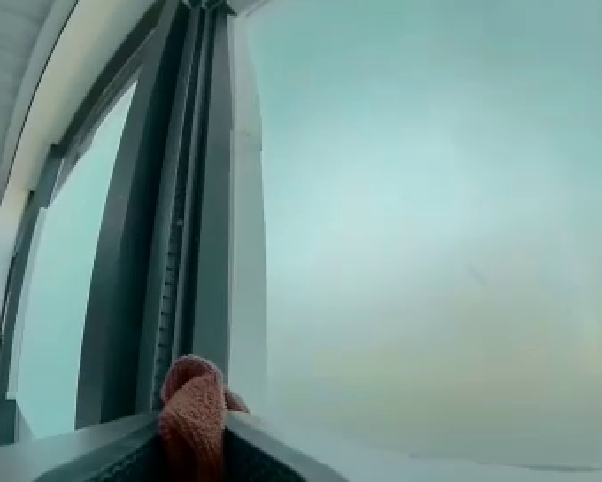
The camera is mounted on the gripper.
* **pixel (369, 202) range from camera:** 24.7 centimetres
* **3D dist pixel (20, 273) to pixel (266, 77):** 186.4 centimetres
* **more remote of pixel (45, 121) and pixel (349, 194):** pixel (45, 121)
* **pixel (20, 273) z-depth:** 106.3 centimetres
